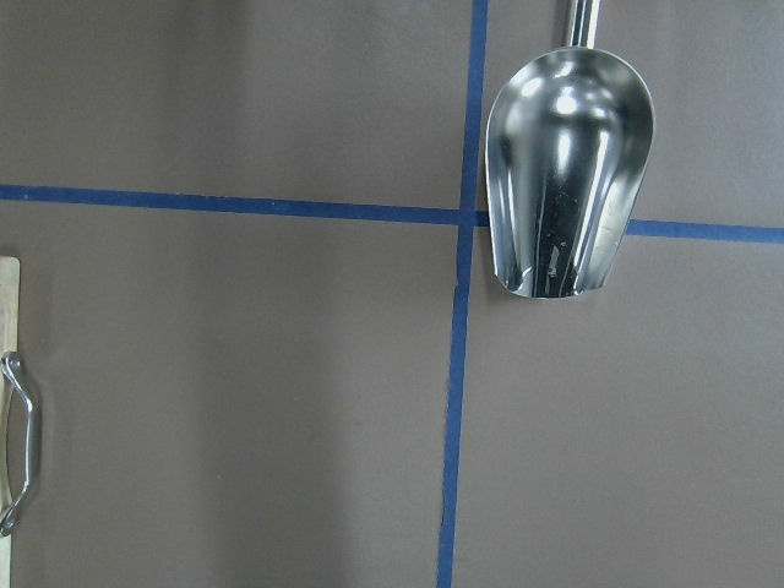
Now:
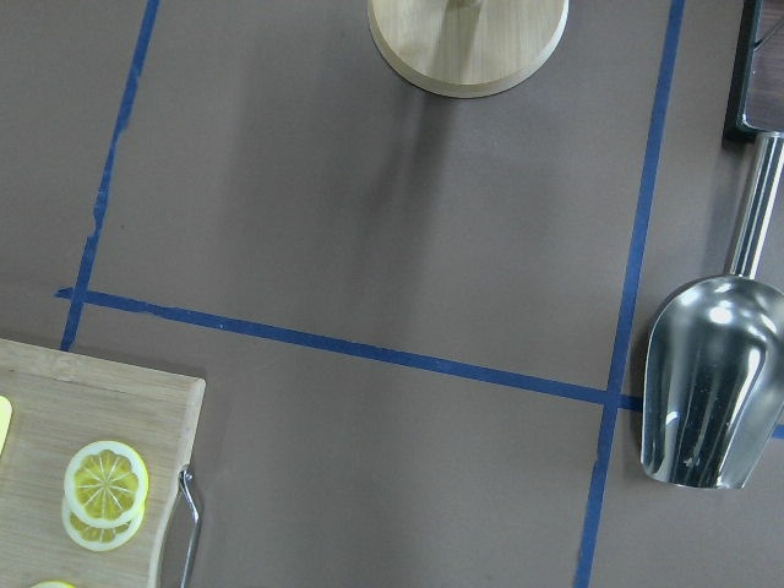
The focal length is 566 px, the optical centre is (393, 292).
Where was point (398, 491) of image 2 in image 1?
[250, 348]
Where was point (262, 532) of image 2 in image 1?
[110, 412]
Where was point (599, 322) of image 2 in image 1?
[445, 136]
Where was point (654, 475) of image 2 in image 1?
[516, 291]
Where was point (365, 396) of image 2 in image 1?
[199, 252]
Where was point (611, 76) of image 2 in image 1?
out of view
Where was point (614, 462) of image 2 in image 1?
[475, 284]
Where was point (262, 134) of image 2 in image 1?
out of view
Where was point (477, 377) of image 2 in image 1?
[319, 215]
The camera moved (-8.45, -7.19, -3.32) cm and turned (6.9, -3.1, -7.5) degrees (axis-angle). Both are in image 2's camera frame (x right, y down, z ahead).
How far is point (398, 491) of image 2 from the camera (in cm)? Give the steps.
In image 1: (250, 348)
Lens distortion: small
Without the rotation = (250, 348) rotated by (-6.9, 3.1, 7.5) degrees = (269, 399)
Parallax in x = 269 - 398 = -129 px
Pixels from centre = 269 - 393 = -124 px
Depth = (focal length * move right - pixels from centre * move ahead) / parallax = (566 * (-8.45) - (-124) * (-3.32)) / (-129) = (-4782.7 - 411.68) / (-129) = -5194.38 / (-129) = 40.3 cm
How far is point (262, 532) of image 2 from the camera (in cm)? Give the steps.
In image 1: (110, 412)
Lens distortion: small
Without the rotation = (110, 412) rotated by (-6.9, 3.1, 7.5) degrees = (122, 444)
Parallax in x = 122 - 262 = -140 px
Pixels from centre = 122 - 393 = -271 px
Depth = (focal length * move right - pixels from centre * move ahead) / parallax = (566 * (-8.45) - (-271) * (-3.32)) / (-140) = (-4782.7 - 899.72) / (-140) = -5682.42 / (-140) = 40.6 cm
